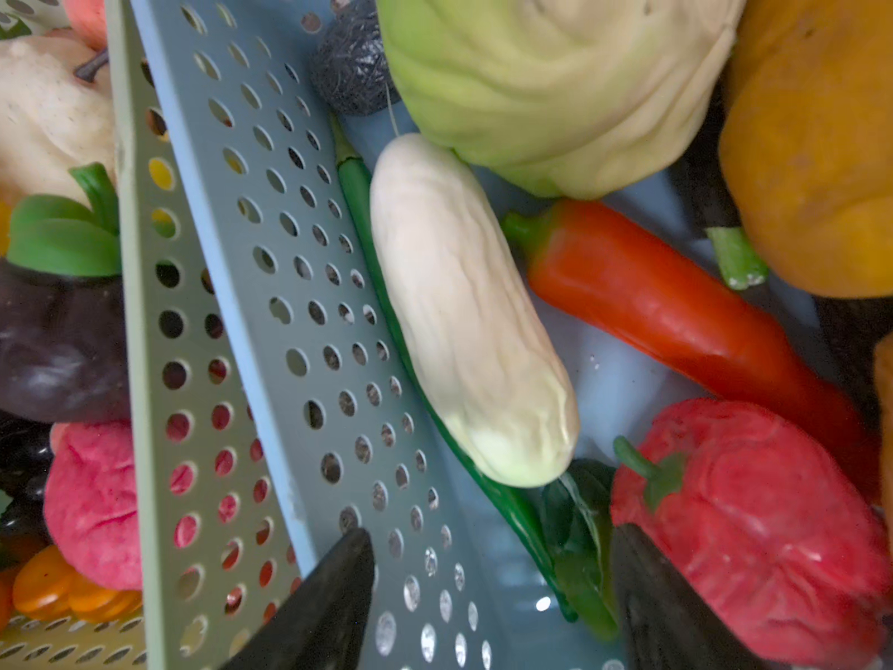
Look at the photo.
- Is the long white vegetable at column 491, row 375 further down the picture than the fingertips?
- nope
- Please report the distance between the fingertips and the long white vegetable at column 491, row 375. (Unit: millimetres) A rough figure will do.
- roughly 44 millimeters
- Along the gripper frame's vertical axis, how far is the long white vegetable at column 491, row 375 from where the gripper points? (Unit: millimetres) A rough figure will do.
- up: 23 millimeters
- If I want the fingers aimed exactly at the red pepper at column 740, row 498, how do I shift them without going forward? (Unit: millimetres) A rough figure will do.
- right: 68 millimeters / up: 4 millimeters
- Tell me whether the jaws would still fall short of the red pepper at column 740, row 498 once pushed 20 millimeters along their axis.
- nope
